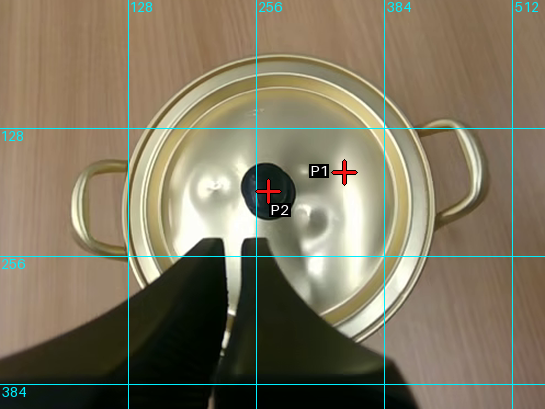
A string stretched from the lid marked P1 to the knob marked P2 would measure 53 mm.
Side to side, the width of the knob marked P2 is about 30 mm.
